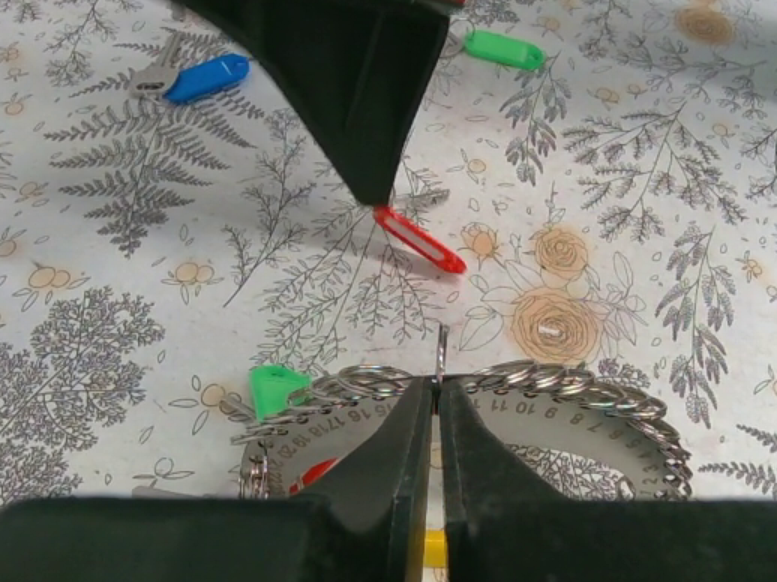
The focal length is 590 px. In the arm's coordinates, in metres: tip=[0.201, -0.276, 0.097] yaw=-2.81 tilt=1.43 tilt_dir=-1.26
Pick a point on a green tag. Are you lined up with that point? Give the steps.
Green tag: at (275, 383)
Going straight down, the gripper lands at: (415, 481)
Gap right in the picture ≈ -0.055 m
Gap up in the picture ≈ 0.034 m
Picture right, in the arm's axes = (cos(yaw), sin(yaw)) = (cos(-2.81), sin(-2.81)) = (-0.946, -0.326)
Picture up, in the arm's axes = (-sin(yaw), cos(yaw)) = (0.326, -0.946)
Move = gap right × picture right + gap up × picture up = -0.055 × (-0.946, -0.326) + 0.034 × (0.326, -0.946) = (0.063, -0.014) m
Goal = tip + move = (0.201, -0.276) + (0.063, -0.014) = (0.264, -0.290) m
Length of the move = √(0.063² + (-0.014)²) = 0.065 m
Lined up (within 0.02 m)? 0.065 ≥ 0.02, so no
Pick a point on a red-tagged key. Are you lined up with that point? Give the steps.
Red-tagged key: at (411, 234)
Going straight down, the gripper lands at: (415, 481)
Gap right in the picture ≈ -0.005 m
Gap up in the picture ≈ 0.099 m
Picture right, in the arm's axes = (cos(yaw), sin(yaw)) = (cos(-2.81), sin(-2.81)) = (-0.946, -0.326)
Picture up, in the arm's axes = (-sin(yaw), cos(yaw)) = (0.326, -0.946)
Move = gap right × picture right + gap up × picture up = -0.005 × (-0.946, -0.326) + 0.099 × (0.326, -0.946) = (0.037, -0.092) m
Goal = tip + move = (0.201, -0.276) + (0.037, -0.092) = (0.238, -0.368) m
Length of the move = √(0.037² + (-0.092)²) = 0.099 m
Lined up (within 0.02 m)? 0.099 ≥ 0.02, so no
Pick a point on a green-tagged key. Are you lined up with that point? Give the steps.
Green-tagged key: at (485, 45)
Going straight down, the gripper lands at: (415, 481)
Gap right in the picture ≈ 0.034 m
Gap up in the picture ≈ 0.250 m
Picture right, in the arm's axes = (cos(yaw), sin(yaw)) = (cos(-2.81), sin(-2.81)) = (-0.946, -0.326)
Picture up, in the arm's axes = (-sin(yaw), cos(yaw)) = (0.326, -0.946)
Move = gap right × picture right + gap up × picture up = 0.034 × (-0.946, -0.326) + 0.250 × (0.326, -0.946) = (0.049, -0.248) m
Goal = tip + move = (0.201, -0.276) + (0.049, -0.248) = (0.250, -0.524) m
Length of the move = √(0.049² + (-0.248)²) = 0.253 m
Lined up (within 0.02 m)? 0.253 ≥ 0.02, so no
